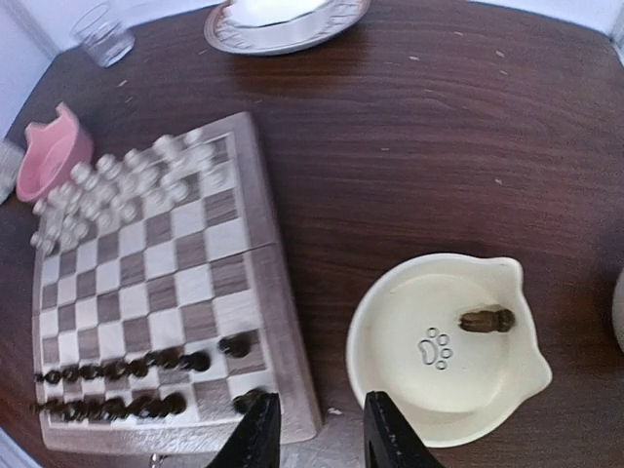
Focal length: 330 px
- From where this photo was taken, how far away is the cream cat-faced bowl near (400, 385)?
- 20.6 cm
- Say the depth of the point at (82, 275).
- 26.3 cm
- What is the distance between the camera and the point at (116, 386)?
- 22.0 cm
- How distant is the cream cat-faced bowl near (400, 385) from the point at (78, 437)?
- 28.6 cm
